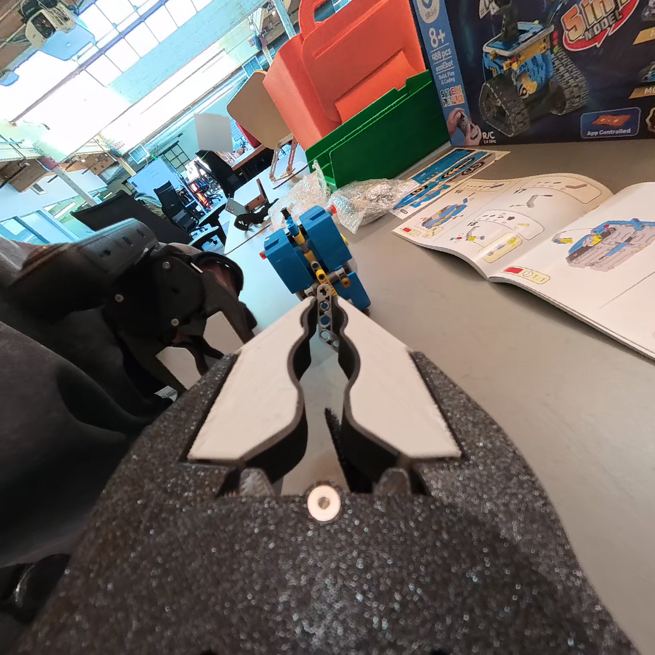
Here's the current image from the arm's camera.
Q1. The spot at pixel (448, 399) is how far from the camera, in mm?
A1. 78 mm.

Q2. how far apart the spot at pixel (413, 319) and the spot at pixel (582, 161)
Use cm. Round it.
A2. 26 cm.

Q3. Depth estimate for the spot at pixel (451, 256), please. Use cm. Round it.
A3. 29 cm.

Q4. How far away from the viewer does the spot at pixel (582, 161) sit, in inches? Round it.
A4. 11 in.

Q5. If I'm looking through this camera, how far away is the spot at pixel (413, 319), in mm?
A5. 259 mm.

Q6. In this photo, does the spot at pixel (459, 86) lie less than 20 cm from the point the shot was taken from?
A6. No.

